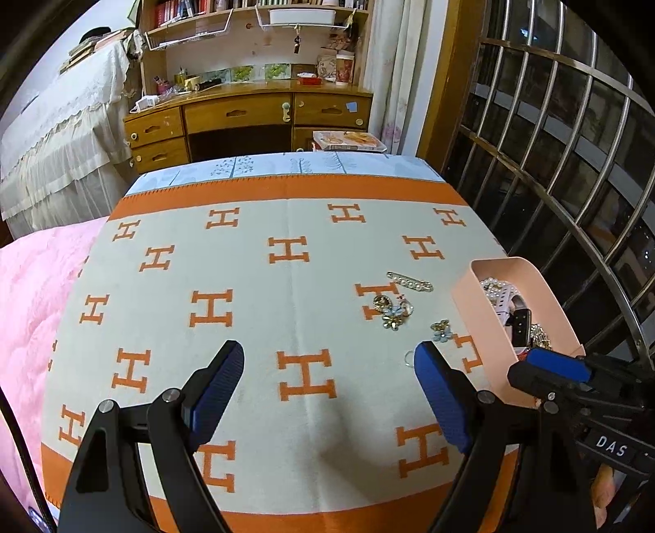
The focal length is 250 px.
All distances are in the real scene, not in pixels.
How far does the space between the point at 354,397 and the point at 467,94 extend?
3.246 feet

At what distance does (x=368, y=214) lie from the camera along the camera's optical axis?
34.7 centimetres

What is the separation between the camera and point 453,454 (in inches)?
6.06

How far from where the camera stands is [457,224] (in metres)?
0.356

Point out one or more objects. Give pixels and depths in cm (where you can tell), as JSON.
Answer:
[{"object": "blue flower earring", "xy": [441, 330], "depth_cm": 22.4}, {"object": "wooden desk", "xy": [245, 119], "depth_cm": 89.1}, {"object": "small ring", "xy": [409, 358]}, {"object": "pearl pin", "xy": [409, 281], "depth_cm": 27.1}, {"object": "pink quilt", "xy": [32, 287]}]

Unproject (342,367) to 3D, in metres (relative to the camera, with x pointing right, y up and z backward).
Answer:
(0.014, -0.076, -0.206)

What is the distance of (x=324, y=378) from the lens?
0.198 meters

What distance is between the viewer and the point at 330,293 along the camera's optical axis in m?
0.255

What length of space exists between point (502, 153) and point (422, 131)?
15.07 inches

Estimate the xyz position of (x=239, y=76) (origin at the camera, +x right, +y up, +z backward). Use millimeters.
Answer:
(-516, 1195, -1078)

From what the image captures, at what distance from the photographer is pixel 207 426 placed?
6.9 centimetres

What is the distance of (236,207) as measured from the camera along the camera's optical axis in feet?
1.114

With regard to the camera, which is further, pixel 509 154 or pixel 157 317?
pixel 509 154

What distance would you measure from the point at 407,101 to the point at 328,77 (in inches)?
19.28

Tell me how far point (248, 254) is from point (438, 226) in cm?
27.0

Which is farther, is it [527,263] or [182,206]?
[182,206]

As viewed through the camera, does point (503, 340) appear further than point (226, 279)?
No

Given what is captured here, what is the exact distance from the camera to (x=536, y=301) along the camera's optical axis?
0.798ft
